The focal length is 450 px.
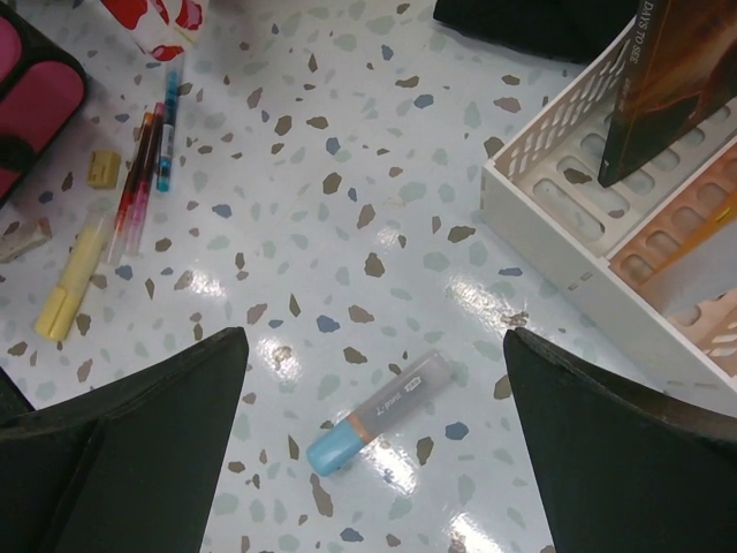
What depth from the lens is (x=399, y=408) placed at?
0.311 metres

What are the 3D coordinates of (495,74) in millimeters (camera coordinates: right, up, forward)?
(93, 164, 354)

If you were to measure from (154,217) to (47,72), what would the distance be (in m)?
0.150

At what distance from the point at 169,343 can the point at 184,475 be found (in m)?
0.294

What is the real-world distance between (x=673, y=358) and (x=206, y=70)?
428mm

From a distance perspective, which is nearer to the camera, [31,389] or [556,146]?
[556,146]

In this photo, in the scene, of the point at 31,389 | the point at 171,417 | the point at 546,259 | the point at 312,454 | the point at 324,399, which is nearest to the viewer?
the point at 171,417

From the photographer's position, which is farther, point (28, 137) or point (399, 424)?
point (28, 137)

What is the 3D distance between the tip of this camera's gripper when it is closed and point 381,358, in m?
0.187

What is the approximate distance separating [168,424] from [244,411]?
26.6cm

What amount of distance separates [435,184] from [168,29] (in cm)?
20.9

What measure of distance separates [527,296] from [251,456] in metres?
0.235

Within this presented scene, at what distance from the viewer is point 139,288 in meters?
0.384

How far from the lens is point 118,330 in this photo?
0.381 m

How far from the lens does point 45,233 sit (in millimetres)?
405

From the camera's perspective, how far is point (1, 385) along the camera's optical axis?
0.392 m

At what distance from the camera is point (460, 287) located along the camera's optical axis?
33.1cm

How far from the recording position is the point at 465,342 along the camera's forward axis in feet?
1.060

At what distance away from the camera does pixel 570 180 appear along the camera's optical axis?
1.066 feet

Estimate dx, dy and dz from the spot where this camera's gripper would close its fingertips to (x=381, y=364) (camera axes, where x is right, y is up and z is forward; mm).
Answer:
(4, -41, 183)

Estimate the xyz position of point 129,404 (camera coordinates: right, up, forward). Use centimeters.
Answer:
(-4.6, -2.3, 8.3)

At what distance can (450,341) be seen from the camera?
1.067 ft

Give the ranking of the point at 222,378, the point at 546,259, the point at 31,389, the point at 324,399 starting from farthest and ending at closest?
the point at 31,389
the point at 324,399
the point at 546,259
the point at 222,378

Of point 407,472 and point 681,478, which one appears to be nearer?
point 681,478

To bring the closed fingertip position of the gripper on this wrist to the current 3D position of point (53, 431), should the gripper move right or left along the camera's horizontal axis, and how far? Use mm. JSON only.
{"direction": "left", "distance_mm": 46}

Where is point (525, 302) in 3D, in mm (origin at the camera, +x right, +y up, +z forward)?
(105, -13, 320)

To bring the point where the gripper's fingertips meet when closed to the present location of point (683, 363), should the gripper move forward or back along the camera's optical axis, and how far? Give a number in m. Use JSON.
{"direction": "forward", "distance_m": 0.084}
